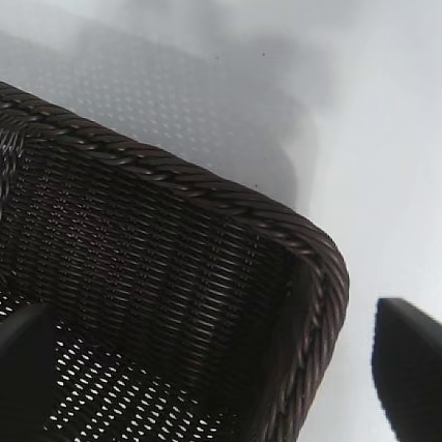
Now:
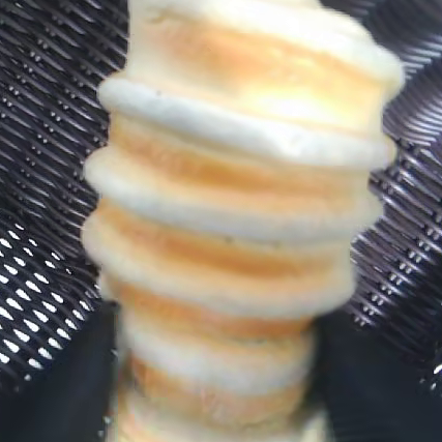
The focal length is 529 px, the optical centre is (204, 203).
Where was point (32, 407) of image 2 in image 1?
on the gripper
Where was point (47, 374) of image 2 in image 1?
on the gripper
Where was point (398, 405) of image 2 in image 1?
on the gripper
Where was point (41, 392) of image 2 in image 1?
on the gripper
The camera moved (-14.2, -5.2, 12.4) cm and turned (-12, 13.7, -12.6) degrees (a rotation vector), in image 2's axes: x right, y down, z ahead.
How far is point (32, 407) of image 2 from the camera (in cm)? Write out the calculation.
Same point in image 1: it moves with the camera, so can't triangulate
Depth ~ 8.3 cm
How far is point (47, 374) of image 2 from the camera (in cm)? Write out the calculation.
Same point in image 1: it moves with the camera, so can't triangulate
Depth ~ 9.0 cm
